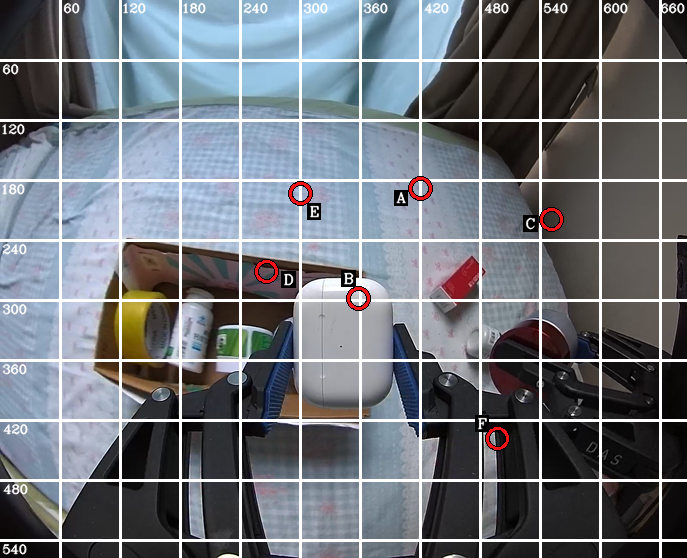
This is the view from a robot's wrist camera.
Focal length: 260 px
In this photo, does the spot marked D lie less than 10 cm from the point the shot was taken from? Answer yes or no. No.
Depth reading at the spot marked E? 46.2 cm.
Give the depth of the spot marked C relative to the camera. 69.8 cm.
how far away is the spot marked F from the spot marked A 53.2 cm.
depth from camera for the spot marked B 12.1 cm.
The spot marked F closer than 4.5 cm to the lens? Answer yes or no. No.
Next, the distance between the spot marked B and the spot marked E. 37.9 cm.
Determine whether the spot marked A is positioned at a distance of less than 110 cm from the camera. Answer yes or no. Yes.
